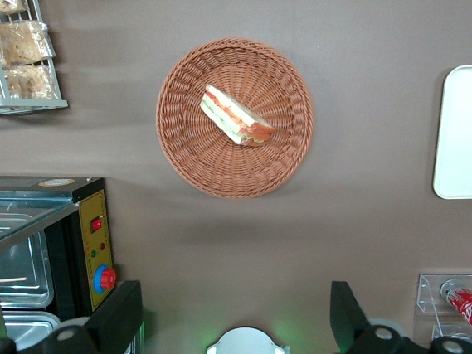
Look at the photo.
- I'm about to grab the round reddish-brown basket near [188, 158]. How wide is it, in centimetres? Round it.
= 29
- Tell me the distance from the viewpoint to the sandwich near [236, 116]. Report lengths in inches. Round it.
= 21
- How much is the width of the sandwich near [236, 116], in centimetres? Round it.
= 5
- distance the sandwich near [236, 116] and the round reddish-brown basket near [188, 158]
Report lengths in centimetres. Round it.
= 16
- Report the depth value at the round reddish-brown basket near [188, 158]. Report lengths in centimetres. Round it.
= 64
